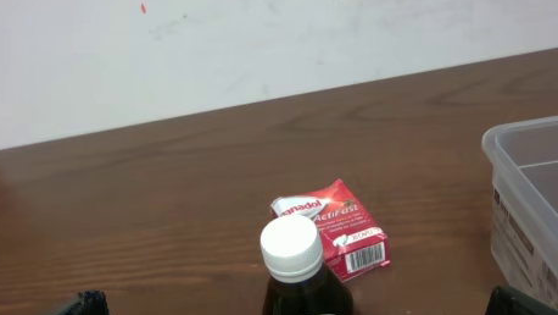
Question: Pick the farther one: pixel (x=275, y=103) or pixel (x=375, y=143).
Answer: Pixel (x=275, y=103)

Question: Compare the depth of pixel (x=280, y=184) and pixel (x=367, y=106); which is closer to the camera?
Answer: Pixel (x=280, y=184)

Question: How much distance separates the camera from pixel (x=264, y=252)? Use meters. Roughly is fine.
Answer: About 0.19 metres

Question: Report the depth value at pixel (x=57, y=119). Use meters. Roughly is fine.
Answer: About 0.65 metres

Question: depth of pixel (x=156, y=95)
Use meters. Roughly is fine.
Answer: About 0.62 metres

